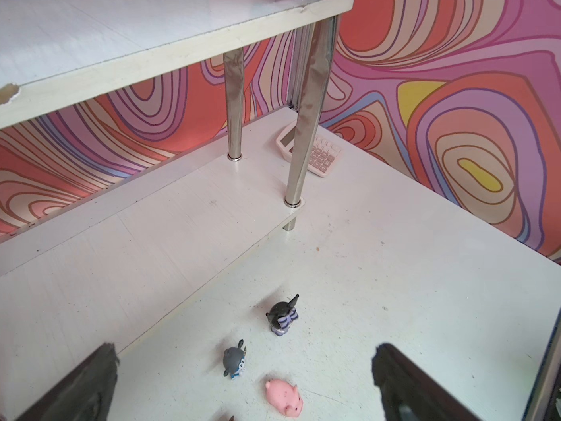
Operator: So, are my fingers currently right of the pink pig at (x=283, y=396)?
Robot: No
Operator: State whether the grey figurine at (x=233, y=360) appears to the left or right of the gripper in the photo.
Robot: Left
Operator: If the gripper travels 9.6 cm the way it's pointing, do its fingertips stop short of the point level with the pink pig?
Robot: Yes
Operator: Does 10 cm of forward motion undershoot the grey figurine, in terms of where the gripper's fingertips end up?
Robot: Yes
